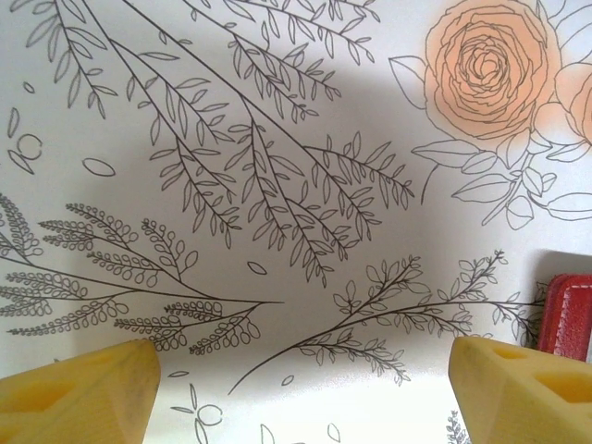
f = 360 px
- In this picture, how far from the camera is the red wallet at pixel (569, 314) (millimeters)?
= 101
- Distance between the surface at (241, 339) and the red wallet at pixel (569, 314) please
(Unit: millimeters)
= 93
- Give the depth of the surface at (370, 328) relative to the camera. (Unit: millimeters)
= 103
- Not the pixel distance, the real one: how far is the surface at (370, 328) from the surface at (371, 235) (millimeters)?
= 27
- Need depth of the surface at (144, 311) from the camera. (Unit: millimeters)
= 95
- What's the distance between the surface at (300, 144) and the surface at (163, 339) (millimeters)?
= 64
